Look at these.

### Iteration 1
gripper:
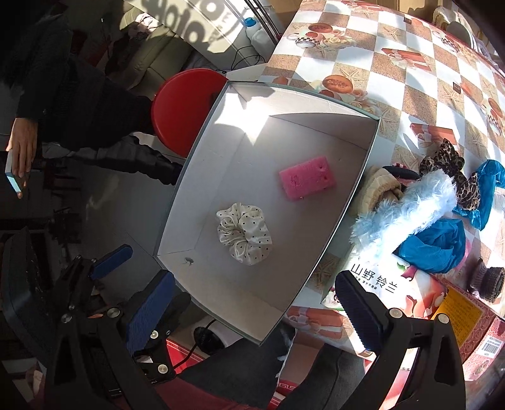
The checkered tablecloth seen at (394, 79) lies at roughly 20.2 centimetres from the camera.

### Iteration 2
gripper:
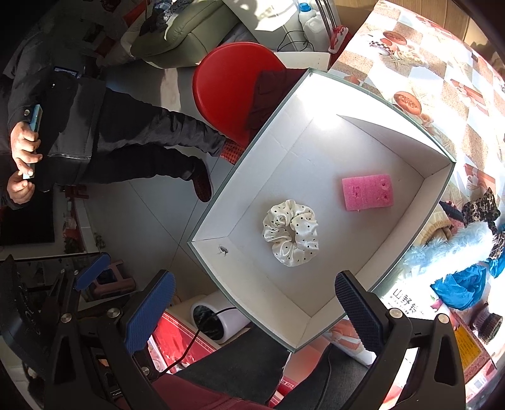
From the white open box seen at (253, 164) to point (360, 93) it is 16.3 centimetres.
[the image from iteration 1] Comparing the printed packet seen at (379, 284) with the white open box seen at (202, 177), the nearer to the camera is the printed packet.
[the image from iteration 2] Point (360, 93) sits 16.2 centimetres from the camera.
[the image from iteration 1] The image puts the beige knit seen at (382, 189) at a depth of 17.7 centimetres.
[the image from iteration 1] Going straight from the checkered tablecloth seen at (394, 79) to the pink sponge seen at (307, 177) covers 25.0 centimetres.
